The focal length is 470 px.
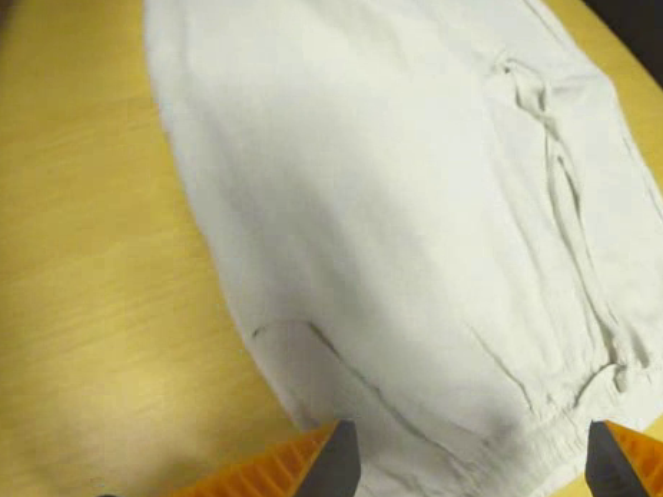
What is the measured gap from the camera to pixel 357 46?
0.251 metres

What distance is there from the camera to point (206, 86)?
0.695ft

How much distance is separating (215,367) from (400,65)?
8.25 inches

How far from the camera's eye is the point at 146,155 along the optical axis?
7.33 inches

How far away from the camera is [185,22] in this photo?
0.228m

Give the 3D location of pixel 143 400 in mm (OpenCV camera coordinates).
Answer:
(-69, 58, 144)

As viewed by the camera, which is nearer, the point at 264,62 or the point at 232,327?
the point at 232,327

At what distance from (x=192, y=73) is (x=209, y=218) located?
9.2cm

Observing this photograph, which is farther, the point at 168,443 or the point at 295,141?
the point at 295,141

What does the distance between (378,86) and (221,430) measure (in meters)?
0.205

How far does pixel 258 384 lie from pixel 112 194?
0.102 m

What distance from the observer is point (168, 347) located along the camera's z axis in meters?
0.155

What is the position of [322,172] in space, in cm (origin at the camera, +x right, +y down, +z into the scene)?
(-0.5, -3.9, 20.8)

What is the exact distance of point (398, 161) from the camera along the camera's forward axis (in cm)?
22.2

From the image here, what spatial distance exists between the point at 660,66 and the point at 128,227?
1.905ft

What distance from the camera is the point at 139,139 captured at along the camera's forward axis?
0.188m

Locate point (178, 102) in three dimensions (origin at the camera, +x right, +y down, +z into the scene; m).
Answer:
(-0.078, -0.076, 0.203)

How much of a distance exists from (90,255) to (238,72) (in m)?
0.127

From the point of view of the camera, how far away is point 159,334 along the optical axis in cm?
15.6

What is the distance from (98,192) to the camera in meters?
0.172
